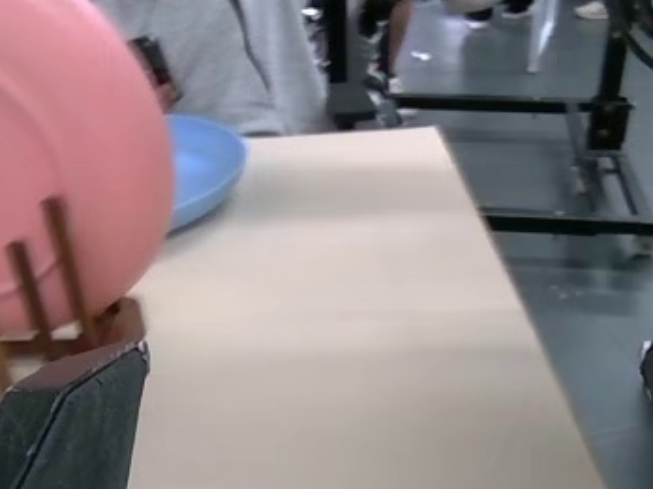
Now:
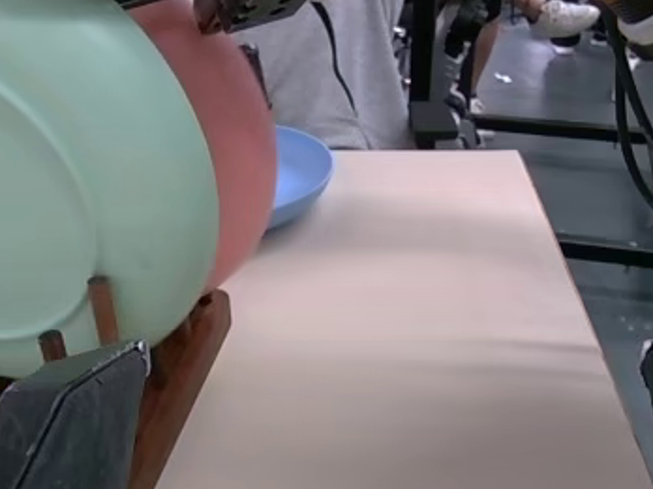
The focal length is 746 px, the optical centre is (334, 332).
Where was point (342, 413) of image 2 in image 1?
[272, 410]
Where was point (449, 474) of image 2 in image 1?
[387, 466]
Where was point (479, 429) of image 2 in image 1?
[415, 416]
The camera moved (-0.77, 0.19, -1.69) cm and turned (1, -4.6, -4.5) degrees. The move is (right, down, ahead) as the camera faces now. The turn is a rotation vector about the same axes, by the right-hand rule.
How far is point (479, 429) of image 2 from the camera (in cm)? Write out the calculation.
Match in image 1: (415, 416)
Lens distortion: small
Without the rotation = (415, 416) rotated by (-1, 4.6, 4.5) degrees = (469, 439)
Parallax in x = 469 - 479 = -10 px
Pixels from centre = 469 - 334 = 135 px
Depth = (focal length · move right - pixels from centre · move ahead) / parallax = (746 · (-0.77) - 135 · (-1.69)) / (-10) = (-574.42 - (-228.15)) / (-10) = -346.27 / (-10) = 34.6 cm
